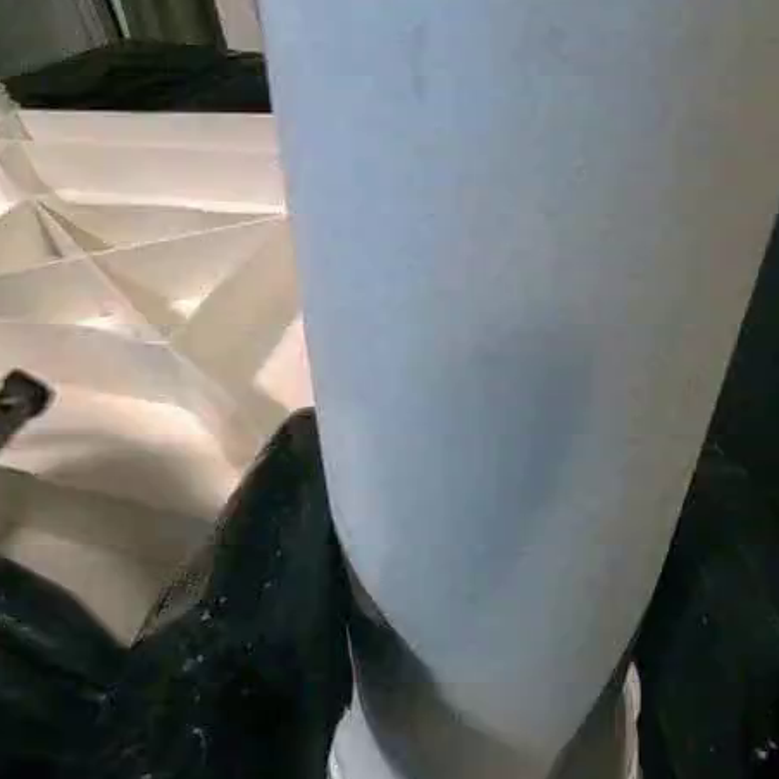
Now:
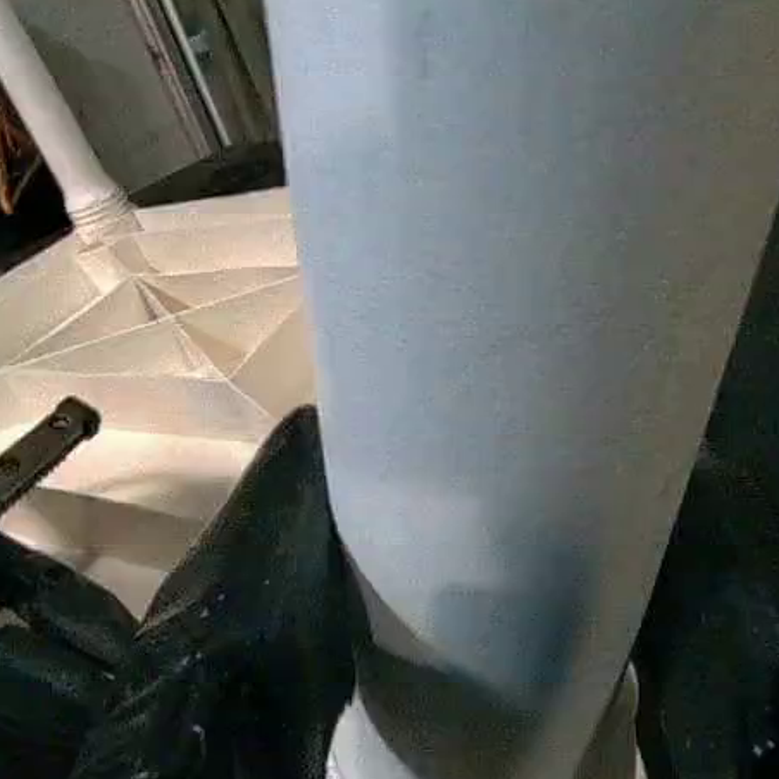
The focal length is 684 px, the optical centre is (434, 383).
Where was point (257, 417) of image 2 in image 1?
[198, 383]
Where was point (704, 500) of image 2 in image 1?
on the gripper
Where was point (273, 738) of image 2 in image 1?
on the gripper
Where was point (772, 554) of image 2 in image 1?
on the gripper
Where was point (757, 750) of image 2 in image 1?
on the gripper
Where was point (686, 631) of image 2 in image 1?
on the gripper
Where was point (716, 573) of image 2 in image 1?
on the gripper
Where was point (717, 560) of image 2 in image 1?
on the gripper
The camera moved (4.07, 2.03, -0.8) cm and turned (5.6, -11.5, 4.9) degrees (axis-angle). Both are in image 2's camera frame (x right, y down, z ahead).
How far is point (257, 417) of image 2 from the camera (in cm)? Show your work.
Match in image 1: (198, 383)
Lens distortion: small
Corrected for the turn = (198, 383) rotated by (-5.6, 11.5, -4.9) degrees = (346, 462)
Disparity in x = 346 - 257 = 89 px
Pixels from centre = 346 - 434 = -88 px
Depth = (focal length * move right - pixels from centre * move ahead) / disparity = (684 * 4.07 - (-88) * (-0.8)) / 89 = (2783.88 - 70.4) / 89 = 2713.48 / 89 = 30.5 cm
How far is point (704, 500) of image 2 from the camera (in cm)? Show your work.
Match in image 1: it moves with the camera, so can't triangulate
Estimated depth ≈ 7.7 cm
